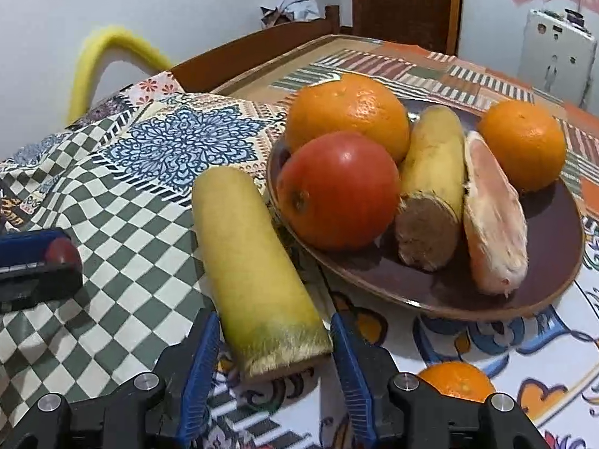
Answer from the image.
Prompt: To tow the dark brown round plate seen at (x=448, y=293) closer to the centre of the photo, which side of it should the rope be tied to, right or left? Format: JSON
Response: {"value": "left"}

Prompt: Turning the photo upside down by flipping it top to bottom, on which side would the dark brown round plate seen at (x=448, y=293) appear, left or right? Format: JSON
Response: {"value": "right"}

